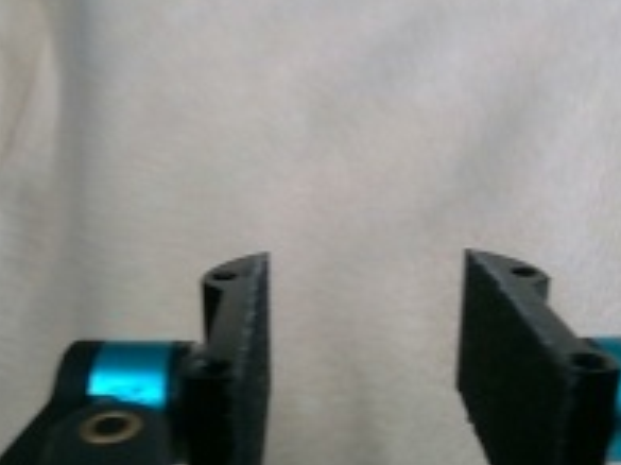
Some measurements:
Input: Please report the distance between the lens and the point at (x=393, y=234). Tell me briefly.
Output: It's roughly 16.4 centimetres from the lens.
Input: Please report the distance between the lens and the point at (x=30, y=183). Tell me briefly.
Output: It's roughly 28.4 centimetres from the lens.
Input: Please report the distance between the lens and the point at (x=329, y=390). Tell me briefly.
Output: It's roughly 14.4 centimetres from the lens.
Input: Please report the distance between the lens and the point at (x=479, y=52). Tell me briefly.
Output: It's roughly 19.5 centimetres from the lens.
